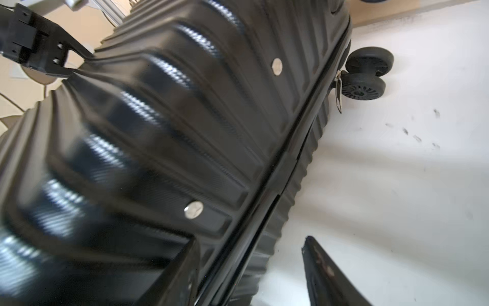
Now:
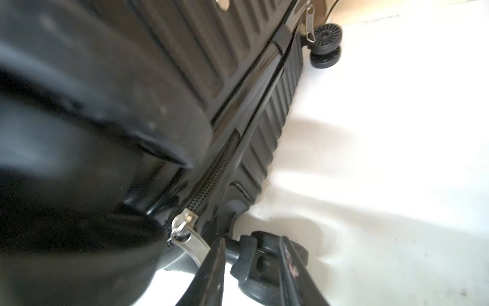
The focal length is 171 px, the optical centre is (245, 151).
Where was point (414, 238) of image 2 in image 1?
[406, 282]
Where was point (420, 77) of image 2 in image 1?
[429, 100]
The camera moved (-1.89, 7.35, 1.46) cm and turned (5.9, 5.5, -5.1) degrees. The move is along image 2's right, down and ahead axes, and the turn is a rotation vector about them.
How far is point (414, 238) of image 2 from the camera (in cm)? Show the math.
In image 1: (406, 282)
Lens distortion: small, but non-square pixels can throw off triangulation
Depth ≈ 14.4 cm
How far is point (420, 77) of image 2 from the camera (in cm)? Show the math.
In image 1: (429, 100)
Lens distortion: small, but non-square pixels can throw off triangulation
Depth ≈ 22.4 cm
